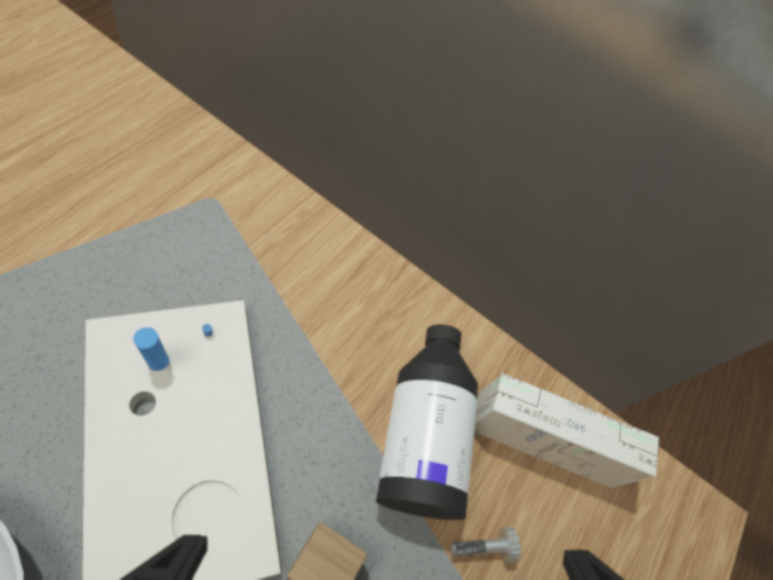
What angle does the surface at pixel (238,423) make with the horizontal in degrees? 0
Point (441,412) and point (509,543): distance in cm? 11.2
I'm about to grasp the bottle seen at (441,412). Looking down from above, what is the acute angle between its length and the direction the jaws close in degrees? 82
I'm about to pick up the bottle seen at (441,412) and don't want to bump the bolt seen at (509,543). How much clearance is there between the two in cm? 1.5
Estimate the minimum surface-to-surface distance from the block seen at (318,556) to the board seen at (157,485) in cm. 0.4
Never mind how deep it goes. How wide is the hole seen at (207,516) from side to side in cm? 4.7
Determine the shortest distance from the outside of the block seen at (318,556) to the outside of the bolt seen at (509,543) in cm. 6.7
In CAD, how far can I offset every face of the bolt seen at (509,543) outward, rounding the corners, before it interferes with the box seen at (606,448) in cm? 6.3
